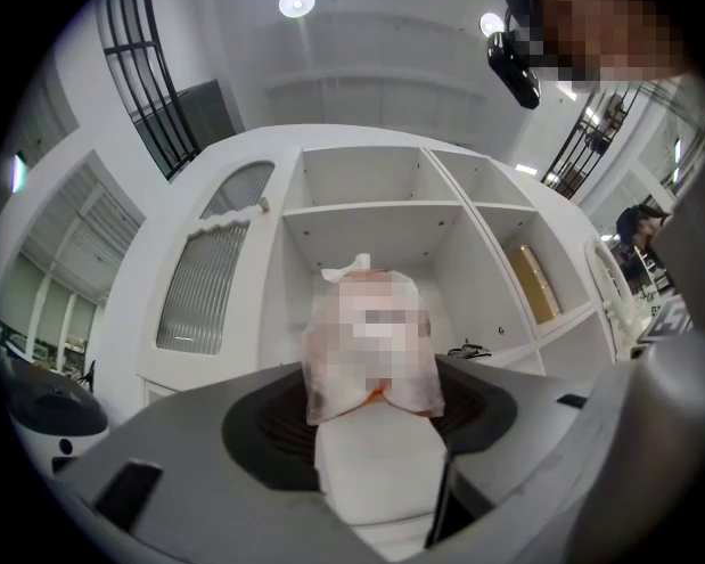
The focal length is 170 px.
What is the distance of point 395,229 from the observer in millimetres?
372

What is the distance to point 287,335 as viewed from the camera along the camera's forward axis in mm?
286

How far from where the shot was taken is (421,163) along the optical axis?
0.46m

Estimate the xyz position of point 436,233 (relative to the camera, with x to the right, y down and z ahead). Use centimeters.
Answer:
(21.0, -12.2, 39.0)

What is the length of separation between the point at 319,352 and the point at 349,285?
0.03 meters

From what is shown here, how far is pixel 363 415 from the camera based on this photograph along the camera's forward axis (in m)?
0.35

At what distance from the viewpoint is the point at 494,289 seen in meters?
0.26

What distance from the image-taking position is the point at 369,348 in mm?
62

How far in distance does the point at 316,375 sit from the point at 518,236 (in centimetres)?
65.0

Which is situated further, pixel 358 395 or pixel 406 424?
pixel 406 424

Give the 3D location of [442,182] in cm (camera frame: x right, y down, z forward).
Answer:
(23.0, -25.7, 37.1)

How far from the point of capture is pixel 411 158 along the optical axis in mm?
482

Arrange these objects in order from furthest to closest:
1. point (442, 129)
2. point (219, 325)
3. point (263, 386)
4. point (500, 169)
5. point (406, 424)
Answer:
point (442, 129) → point (500, 169) → point (406, 424) → point (219, 325) → point (263, 386)

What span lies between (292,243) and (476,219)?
395mm

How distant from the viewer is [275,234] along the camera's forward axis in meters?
0.28

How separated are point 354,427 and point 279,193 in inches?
21.79

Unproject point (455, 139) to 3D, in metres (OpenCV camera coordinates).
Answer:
(2.451, -3.477, 3.002)

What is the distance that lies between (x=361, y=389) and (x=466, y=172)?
771 millimetres

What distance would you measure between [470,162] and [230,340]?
82.9cm

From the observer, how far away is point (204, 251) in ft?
0.91

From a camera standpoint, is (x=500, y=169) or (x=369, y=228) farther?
(x=500, y=169)

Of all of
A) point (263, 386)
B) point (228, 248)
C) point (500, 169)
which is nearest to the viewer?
point (263, 386)

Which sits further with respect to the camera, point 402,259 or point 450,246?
point 402,259
